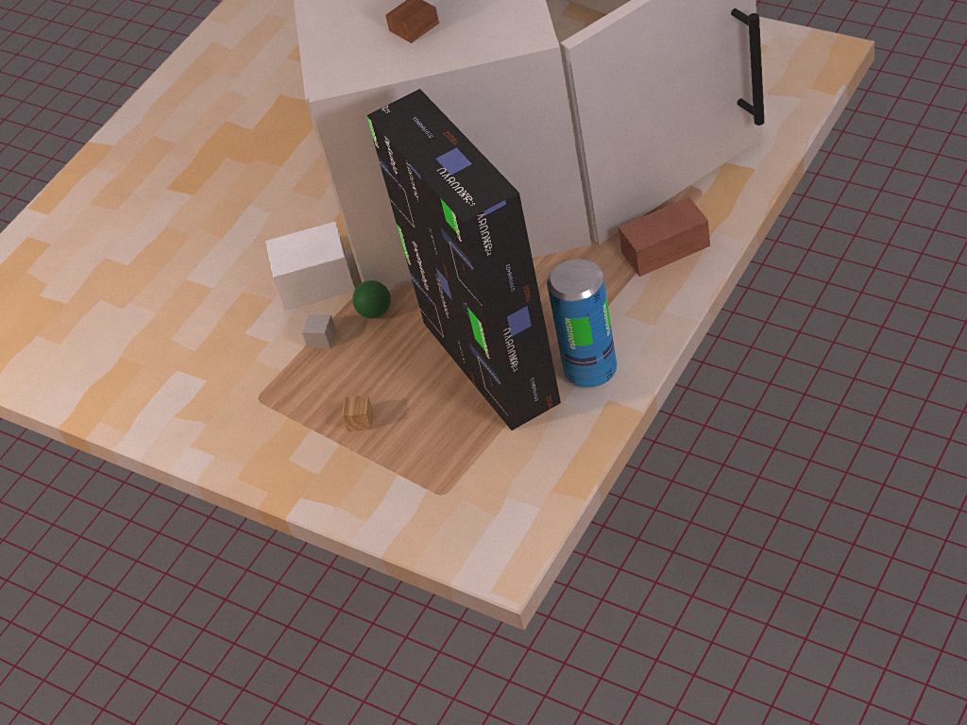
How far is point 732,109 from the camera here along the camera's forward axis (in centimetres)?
182.1

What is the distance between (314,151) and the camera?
6.530 ft

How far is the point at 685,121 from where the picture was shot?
1.78m

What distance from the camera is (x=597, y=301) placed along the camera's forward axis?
5.269 ft

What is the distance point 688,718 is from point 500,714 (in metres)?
0.24

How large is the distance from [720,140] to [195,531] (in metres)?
1.06

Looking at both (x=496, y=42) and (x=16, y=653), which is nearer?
(x=496, y=42)

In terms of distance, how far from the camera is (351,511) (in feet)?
5.38

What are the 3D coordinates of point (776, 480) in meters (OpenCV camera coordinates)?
(0.407, 0.163, 2.396)

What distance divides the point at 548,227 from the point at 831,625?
0.75m

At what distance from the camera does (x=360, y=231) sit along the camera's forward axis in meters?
1.76

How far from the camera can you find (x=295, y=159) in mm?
1987

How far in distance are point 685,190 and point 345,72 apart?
1.354 ft

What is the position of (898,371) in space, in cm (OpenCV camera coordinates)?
(59.7, 1.3, 248.6)

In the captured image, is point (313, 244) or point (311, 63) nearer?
point (311, 63)

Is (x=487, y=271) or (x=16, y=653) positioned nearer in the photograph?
(x=487, y=271)

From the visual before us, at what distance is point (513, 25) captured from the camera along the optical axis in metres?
1.66
